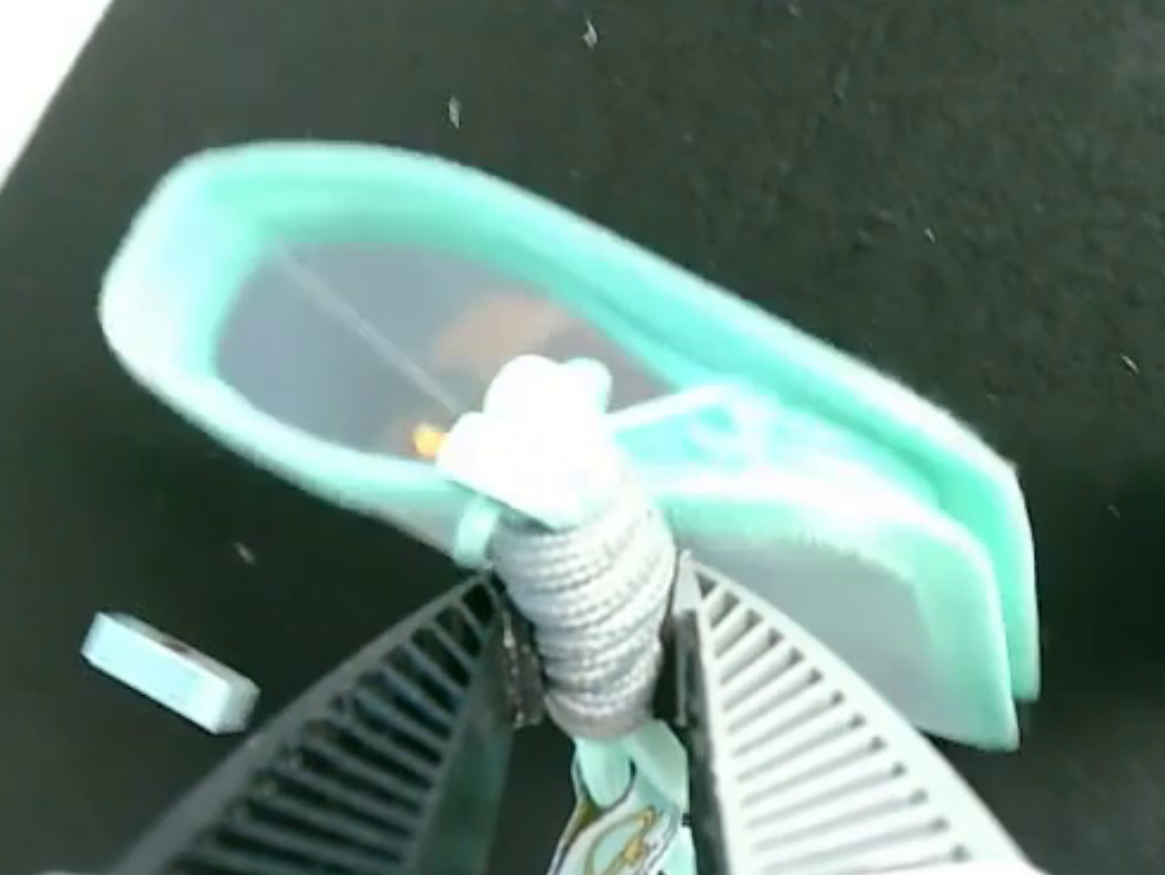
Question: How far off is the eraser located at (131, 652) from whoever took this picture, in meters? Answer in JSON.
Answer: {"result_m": 0.38}

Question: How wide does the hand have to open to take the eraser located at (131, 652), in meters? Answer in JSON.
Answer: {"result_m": 0.02}

